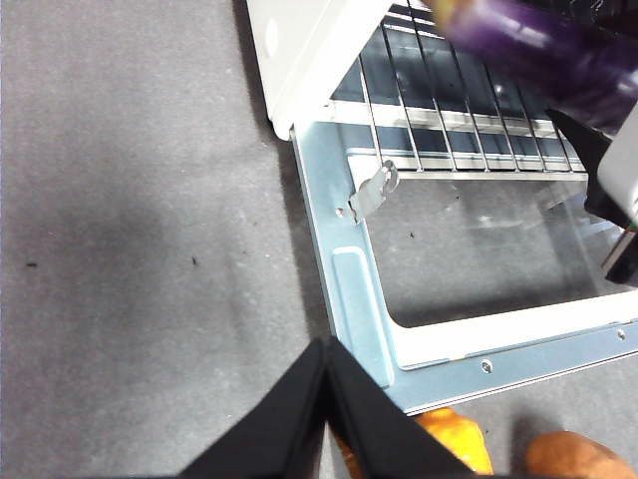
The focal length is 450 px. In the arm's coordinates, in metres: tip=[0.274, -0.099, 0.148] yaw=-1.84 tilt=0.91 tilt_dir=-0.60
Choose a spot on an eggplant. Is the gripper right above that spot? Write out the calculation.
Eggplant: pixel (558, 51)
Spot straight below the gripper: (232, 411)
Gap right in the picture ~ 0.128 m
Gap up in the picture ~ 0.167 m
Picture right, in the arm's axes = (cos(yaw), sin(yaw)) = (cos(-1.84), sin(-1.84)) = (-0.266, -0.964)
Picture up, in the arm's axes = (-sin(yaw), cos(yaw)) = (0.964, -0.266)
Move = gap right * picture right + gap up * picture up = 0.128 * (-0.266, -0.964) + 0.167 * (0.964, -0.266) = (0.127, -0.168) m
Goal = tip + move = (0.274, -0.099) + (0.127, -0.168) = (0.401, -0.267) m
Length of the move = sqrt(0.127**2 + (-0.168)**2) = 0.211 m
Lined up (within 0.02 m)? 0.211 >= 0.02, so no
